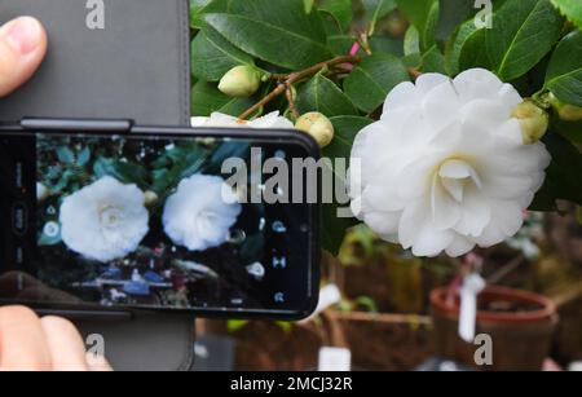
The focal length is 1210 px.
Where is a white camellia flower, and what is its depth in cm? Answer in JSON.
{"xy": [446, 164], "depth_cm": 64.8}
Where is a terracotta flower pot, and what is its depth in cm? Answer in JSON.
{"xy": [502, 327], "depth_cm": 161.6}
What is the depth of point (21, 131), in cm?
66.3
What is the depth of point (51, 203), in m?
0.68
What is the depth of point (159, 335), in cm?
68.4
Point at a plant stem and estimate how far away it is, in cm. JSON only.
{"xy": [295, 79], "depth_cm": 69.1}
